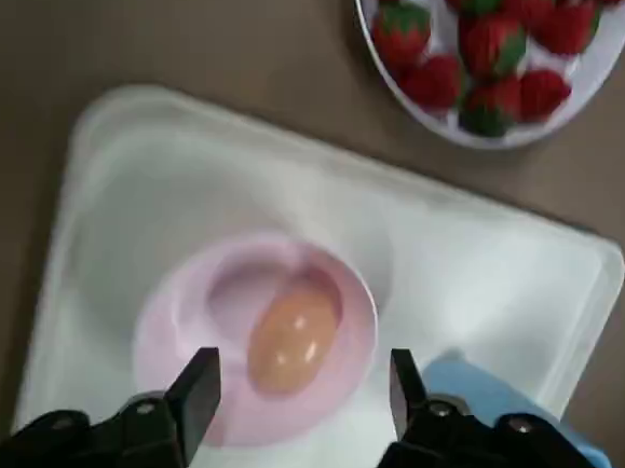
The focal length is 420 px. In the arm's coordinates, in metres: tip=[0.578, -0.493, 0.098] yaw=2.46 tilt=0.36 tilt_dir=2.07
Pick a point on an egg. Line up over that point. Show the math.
Egg: pixel (291, 340)
Where the gripper would land: (271, 295)
Error right in the image ≈ 0.005 m
Error up in the image ≈ -0.018 m
Image right, in the arm's axes = (cos(yaw), sin(yaw)) = (cos(2.46), sin(2.46)) = (-0.777, 0.630)
Image up, in the arm's axes = (-sin(yaw), cos(yaw)) = (-0.630, -0.777)
Move = error right × image right + error up × image up = 0.005 × (-0.777, 0.630) + (-0.018) × (-0.630, -0.777) = (0.007, 0.017) m
Target = tip + move = (0.578, -0.493) + (0.007, 0.017) = (0.585, -0.476) m
Length of the move = √(0.007² + 0.017²) = 0.018 m
Lined up before moving (within 0.02 m)? 0.018 < 0.02, so yes
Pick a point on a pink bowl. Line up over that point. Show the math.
Pink bowl: pixel (175, 301)
Where the gripper would land: (271, 295)
Error right in the image ≈ -0.048 m
Error up in the image ≈ 0.005 m
Image right, in the arm's axes = (cos(yaw), sin(yaw)) = (cos(2.46), sin(2.46)) = (-0.777, 0.630)
Image up, in the arm's axes = (-sin(yaw), cos(yaw)) = (-0.630, -0.777)
Move = error right × image right + error up × image up = -0.048 × (-0.777, 0.630) + 0.005 × (-0.630, -0.777) = (0.034, -0.034) m
Target = tip + move = (0.578, -0.493) + (0.034, -0.034) = (0.612, -0.527) m
Length of the move = √(0.034² + (-0.034)²) = 0.048 m
Lined up before moving (within 0.02 m)? 0.048 ≥ 0.02, so no
